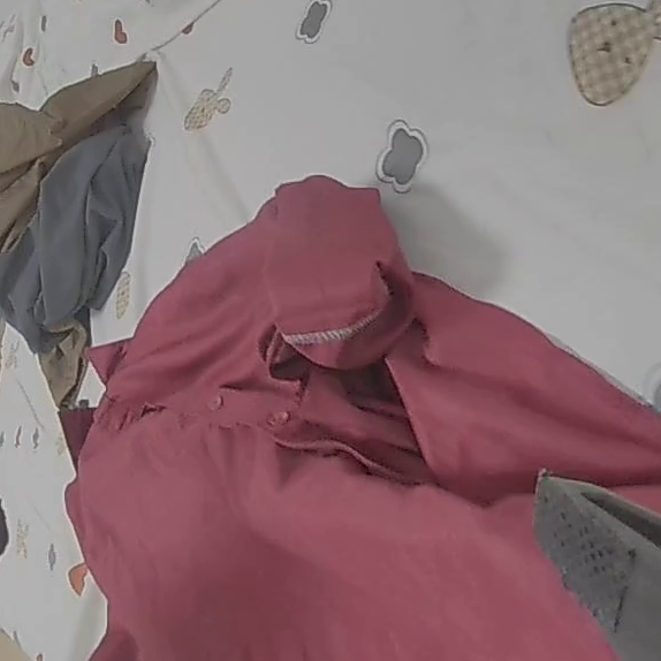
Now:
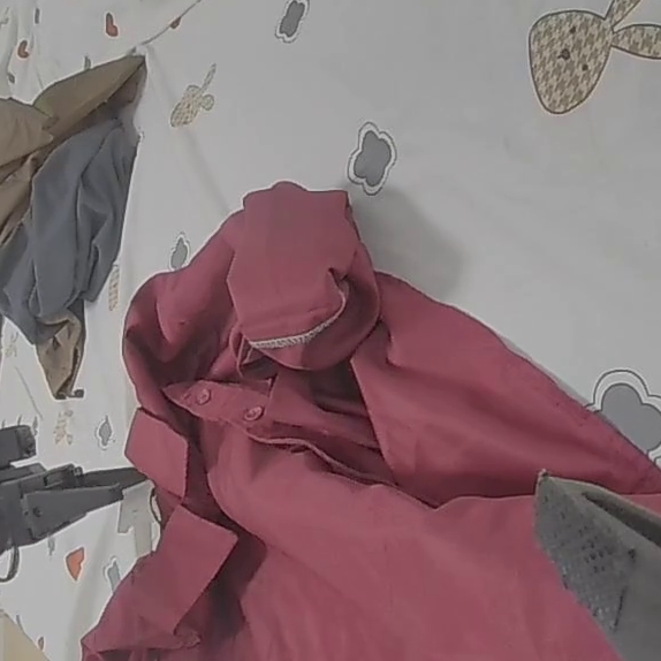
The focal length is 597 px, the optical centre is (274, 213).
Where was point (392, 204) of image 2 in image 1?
[425, 201]
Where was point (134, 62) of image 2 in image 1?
[144, 68]
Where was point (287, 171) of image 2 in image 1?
[318, 165]
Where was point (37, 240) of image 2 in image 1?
[44, 245]
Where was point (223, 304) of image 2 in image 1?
[248, 304]
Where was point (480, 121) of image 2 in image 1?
[518, 115]
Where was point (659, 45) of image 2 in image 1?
out of view
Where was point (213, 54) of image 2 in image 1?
[229, 57]
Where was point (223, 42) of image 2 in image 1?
[240, 45]
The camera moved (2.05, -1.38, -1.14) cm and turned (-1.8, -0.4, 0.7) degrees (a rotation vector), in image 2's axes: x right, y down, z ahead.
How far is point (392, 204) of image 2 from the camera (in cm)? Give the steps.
Match in image 1: (425, 201)
Lens distortion: small
Corrected for the turn = (425, 201) rotated by (1.8, 0.4, -0.7) degrees = (429, 180)
Parallax in x = 429 - 392 = 37 px
Pixels from centre = 429 - 274 = 155 px
Depth = (focal length * move right - pixels from centre * move ahead) / parallax = (597 * 2.05 - 155 * (-1.14)) / 37 = (1223.85 - (-176.7)) / 37 = 1400.55 / 37 = 37.9 cm
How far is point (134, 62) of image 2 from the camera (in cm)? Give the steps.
Match in image 1: (144, 68)
Lens distortion: small
Corrected for the turn = (144, 68) rotated by (1.8, 0.4, -0.7) degrees = (145, 50)
Parallax in y = 50 - 62 = -12 px
Pixels from centre = 50 - 213 = -163 px
Depth = (focal length * move down - pixels from centre * move ahead) / parallax = (597 * (-1.38) - (-163) * (-1.14)) / (-12) = (-823.86 - 185.82) / (-12) = -1009.68 / (-12) = 84.1 cm
